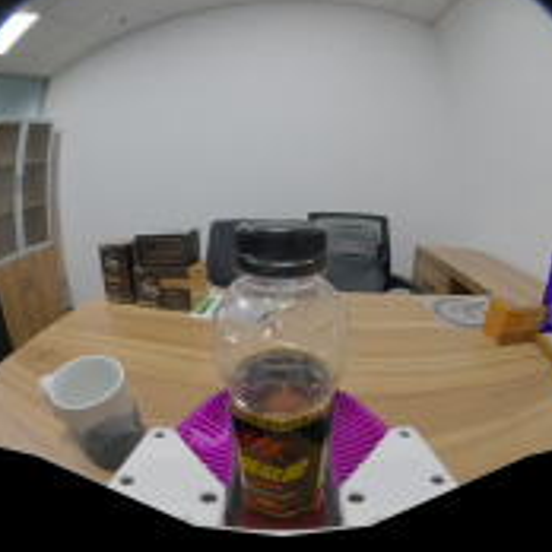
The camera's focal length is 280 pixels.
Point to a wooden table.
(436, 356)

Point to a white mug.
(93, 407)

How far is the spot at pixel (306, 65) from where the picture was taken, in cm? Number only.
139.5

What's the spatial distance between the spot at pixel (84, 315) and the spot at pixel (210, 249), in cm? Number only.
103.3

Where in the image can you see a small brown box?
(512, 322)

